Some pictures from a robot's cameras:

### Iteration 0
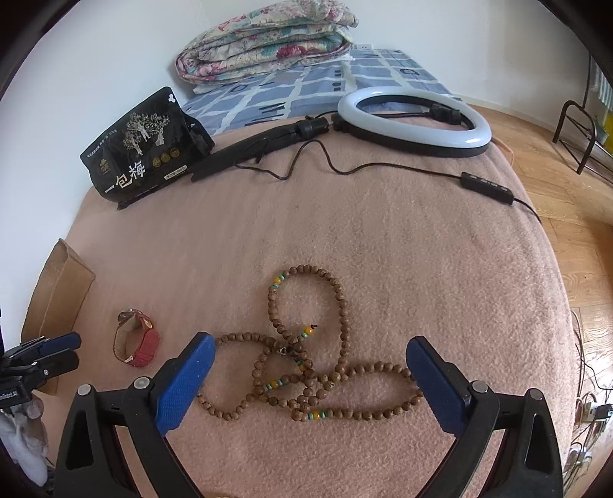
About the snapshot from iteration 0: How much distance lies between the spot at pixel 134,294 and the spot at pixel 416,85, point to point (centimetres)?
72.8


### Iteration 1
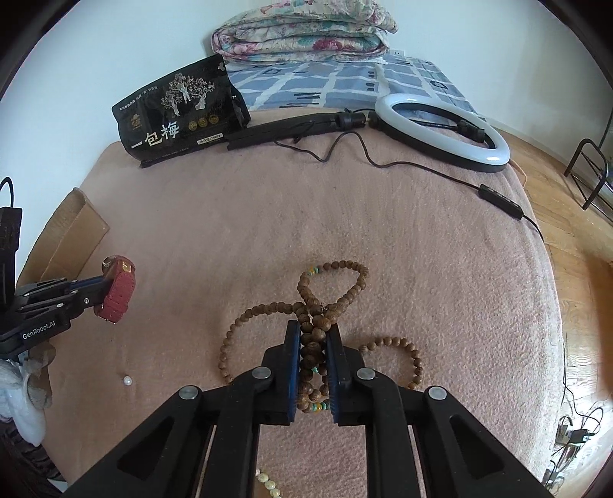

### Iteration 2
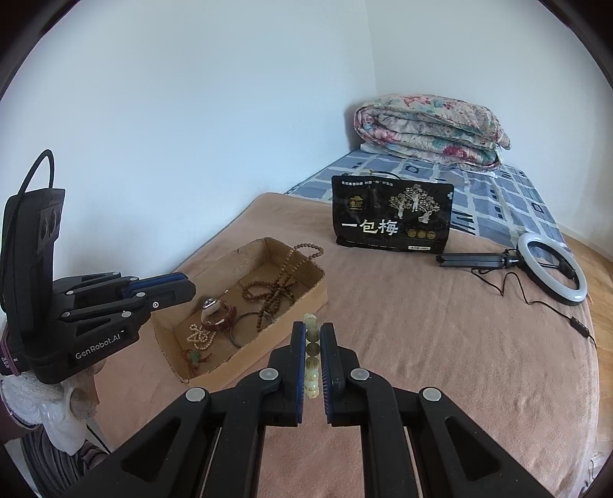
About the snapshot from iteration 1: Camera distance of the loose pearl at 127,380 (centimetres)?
15.3

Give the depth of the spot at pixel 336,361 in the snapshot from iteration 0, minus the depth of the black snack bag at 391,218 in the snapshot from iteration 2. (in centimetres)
-27.8

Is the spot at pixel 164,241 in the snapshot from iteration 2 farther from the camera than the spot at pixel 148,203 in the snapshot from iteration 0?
Yep.

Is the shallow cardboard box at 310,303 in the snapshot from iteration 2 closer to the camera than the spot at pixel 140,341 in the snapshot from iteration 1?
Nope.

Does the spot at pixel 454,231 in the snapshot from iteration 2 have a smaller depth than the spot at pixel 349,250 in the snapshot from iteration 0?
Nope.

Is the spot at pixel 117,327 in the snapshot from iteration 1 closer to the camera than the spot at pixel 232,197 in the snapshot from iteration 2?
Yep.

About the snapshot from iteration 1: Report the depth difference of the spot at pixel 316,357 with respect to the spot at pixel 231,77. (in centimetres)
-54.8

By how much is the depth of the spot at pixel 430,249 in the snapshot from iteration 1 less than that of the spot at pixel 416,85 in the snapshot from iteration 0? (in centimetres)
23.2

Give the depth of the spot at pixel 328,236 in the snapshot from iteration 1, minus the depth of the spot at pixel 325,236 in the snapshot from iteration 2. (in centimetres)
-30.9

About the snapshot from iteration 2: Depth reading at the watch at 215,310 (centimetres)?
37.8

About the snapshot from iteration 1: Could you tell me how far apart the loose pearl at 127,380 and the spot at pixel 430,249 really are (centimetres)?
30.9

